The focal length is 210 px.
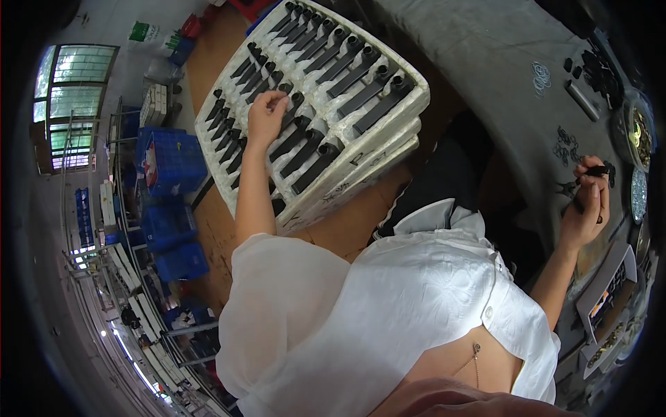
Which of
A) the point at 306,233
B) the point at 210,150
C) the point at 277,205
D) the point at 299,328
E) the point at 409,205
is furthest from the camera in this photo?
the point at 306,233

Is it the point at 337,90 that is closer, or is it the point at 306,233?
the point at 337,90

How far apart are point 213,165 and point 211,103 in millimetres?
216

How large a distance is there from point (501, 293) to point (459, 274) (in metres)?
0.069

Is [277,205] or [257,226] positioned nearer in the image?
[257,226]

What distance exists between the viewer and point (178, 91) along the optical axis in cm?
164.4

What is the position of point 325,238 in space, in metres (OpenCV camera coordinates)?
(-0.074, 0.212, 1.235)

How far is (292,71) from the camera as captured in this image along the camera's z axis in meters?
0.401

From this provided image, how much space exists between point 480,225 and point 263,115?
1.539 ft

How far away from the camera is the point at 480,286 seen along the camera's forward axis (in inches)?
7.08

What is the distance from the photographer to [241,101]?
478 millimetres

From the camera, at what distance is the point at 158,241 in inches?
56.81

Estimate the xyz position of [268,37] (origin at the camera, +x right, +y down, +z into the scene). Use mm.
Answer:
(-190, -443, 429)

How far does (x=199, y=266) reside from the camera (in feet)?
5.300

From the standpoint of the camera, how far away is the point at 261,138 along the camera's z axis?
1.089 ft

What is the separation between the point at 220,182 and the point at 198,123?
0.247 m

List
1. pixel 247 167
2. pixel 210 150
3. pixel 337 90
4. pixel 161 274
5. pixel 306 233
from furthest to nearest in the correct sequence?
pixel 161 274 → pixel 306 233 → pixel 210 150 → pixel 337 90 → pixel 247 167

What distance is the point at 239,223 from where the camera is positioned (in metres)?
0.338

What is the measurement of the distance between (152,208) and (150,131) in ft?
2.223

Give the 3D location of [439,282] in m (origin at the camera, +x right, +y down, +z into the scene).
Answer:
(0.096, 0.077, 0.177)

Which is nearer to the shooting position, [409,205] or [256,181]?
[256,181]

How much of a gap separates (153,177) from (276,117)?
151.7cm

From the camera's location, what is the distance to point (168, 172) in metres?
1.223
